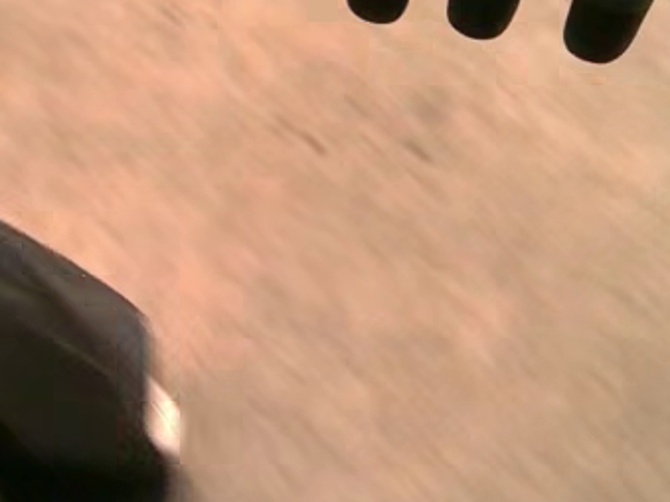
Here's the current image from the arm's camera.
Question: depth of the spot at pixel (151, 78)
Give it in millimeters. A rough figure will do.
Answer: 541 millimetres.

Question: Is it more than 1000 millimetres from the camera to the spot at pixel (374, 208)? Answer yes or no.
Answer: No.

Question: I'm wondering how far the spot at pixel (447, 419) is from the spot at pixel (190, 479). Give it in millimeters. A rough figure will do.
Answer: 203 millimetres.

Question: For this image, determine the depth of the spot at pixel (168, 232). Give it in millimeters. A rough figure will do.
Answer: 558 millimetres.

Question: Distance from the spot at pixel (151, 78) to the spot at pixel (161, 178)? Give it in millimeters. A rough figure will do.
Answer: 70 millimetres.

